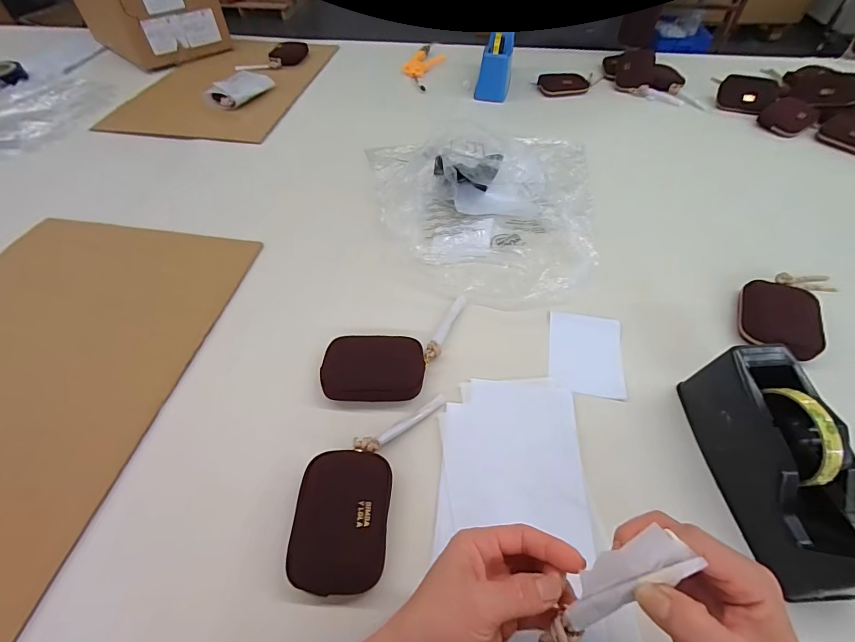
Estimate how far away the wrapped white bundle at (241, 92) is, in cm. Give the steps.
Edges: (214, 103), (268, 76)
Real size parallel to the image plane ≈ 13.9 cm
Size in pixels = sqrt((268 - 214)^2 + (103 - 76)^2) = 60 px
Focal length ≈ 390 px
Depth = focal length * real size / size in pixels = 390 * 13.9 / 60 = 90.3 cm
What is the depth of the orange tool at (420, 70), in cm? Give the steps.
Edges: (445, 56), (420, 89)
Real size parallel to the image plane ≈ 11.0 cm
Size in pixels = sqrt((445 - 420)^2 + (89 - 56)^2) = 41 px
Depth = focal length * real size / size in pixels = 390 * 11.0 / 41 = 104.6 cm
